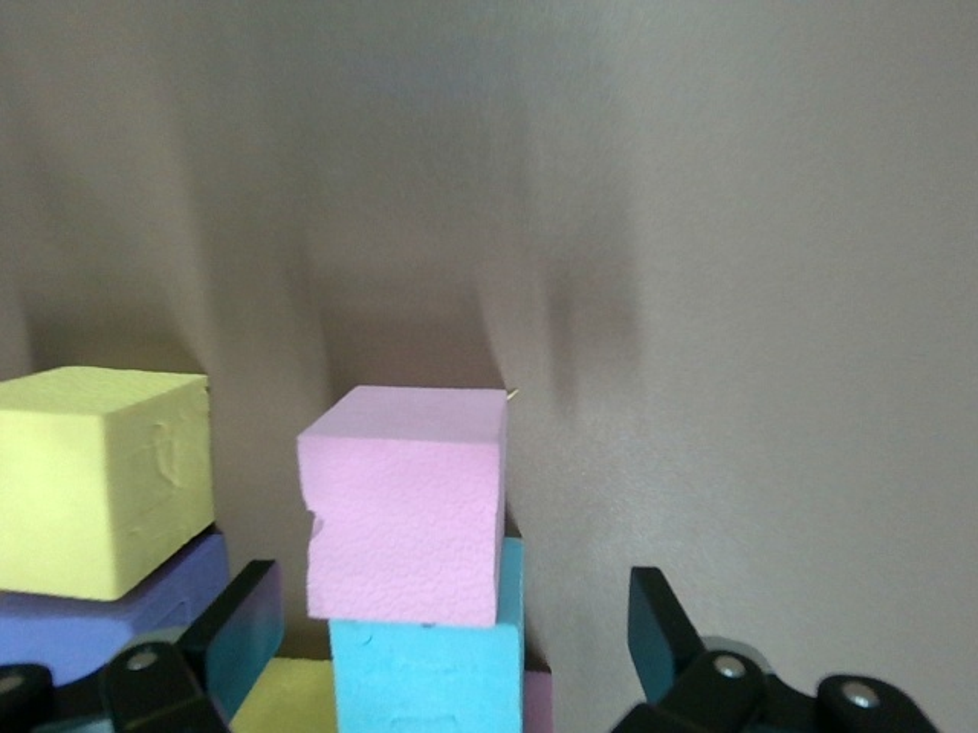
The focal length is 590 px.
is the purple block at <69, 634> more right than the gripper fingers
No
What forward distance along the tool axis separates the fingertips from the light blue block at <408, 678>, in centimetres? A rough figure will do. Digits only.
2
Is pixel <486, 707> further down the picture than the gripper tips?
Yes
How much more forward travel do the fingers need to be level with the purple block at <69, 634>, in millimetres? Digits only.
26
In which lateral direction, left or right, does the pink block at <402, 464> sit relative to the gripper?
left
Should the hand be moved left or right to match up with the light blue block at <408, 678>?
left
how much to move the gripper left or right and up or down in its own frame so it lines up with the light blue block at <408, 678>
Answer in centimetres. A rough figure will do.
2 to the left / 4 down
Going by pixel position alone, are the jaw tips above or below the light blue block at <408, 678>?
Above
